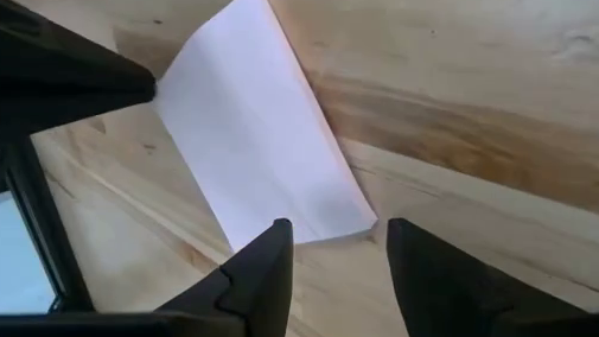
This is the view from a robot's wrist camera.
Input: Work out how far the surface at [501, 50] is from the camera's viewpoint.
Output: 73 millimetres
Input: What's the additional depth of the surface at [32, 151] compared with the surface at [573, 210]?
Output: 291 millimetres
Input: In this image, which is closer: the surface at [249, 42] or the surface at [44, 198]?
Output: the surface at [249, 42]
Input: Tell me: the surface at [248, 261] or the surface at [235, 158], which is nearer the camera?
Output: the surface at [248, 261]
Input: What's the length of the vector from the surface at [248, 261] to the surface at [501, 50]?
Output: 64 millimetres
